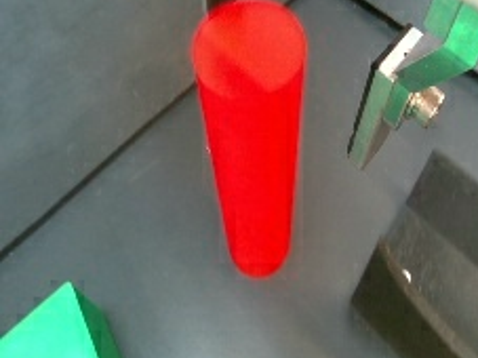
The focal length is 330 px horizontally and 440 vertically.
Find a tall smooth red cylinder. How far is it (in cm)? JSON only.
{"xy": [249, 53], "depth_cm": 14.0}
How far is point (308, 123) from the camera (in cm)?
31.5
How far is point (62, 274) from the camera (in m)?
0.250
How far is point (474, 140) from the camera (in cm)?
30.2
